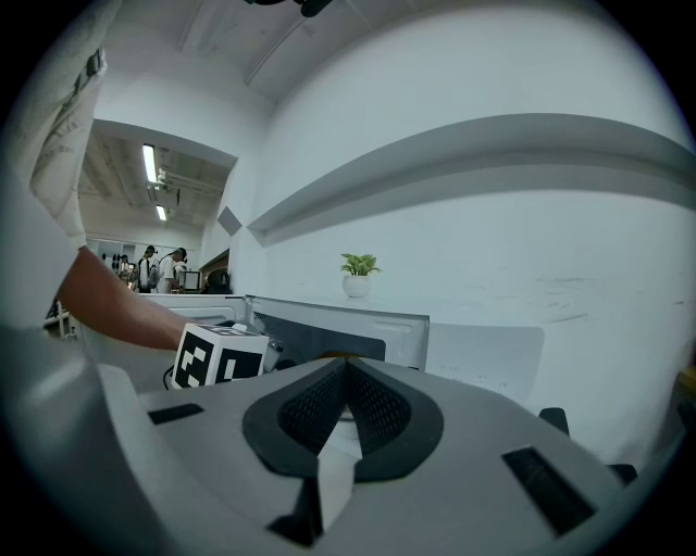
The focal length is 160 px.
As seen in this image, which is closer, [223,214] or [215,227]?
[223,214]

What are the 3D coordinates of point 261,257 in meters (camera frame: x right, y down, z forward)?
(-0.709, -0.153, 1.266)

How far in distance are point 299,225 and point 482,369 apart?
102.9cm

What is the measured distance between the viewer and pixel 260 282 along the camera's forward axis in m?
1.25

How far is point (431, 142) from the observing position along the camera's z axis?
0.39 meters

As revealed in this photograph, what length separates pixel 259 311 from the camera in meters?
0.30

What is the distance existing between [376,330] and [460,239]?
446 mm

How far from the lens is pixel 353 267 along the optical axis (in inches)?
13.11

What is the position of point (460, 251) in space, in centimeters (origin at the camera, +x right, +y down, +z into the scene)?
(34.5, -7.6, 43.9)

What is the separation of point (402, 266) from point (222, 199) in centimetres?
169.8

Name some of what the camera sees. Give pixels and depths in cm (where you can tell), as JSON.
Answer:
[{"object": "microwave", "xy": [337, 332]}, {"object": "plant", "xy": [358, 272], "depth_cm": 33.0}]

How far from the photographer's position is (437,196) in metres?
0.48

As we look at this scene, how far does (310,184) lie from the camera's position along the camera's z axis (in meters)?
0.67

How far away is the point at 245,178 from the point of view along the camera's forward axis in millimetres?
1156

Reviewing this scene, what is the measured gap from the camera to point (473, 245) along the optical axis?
1.361ft

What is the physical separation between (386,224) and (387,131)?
327 millimetres

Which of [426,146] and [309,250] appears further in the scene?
[309,250]

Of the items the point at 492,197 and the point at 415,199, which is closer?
the point at 492,197
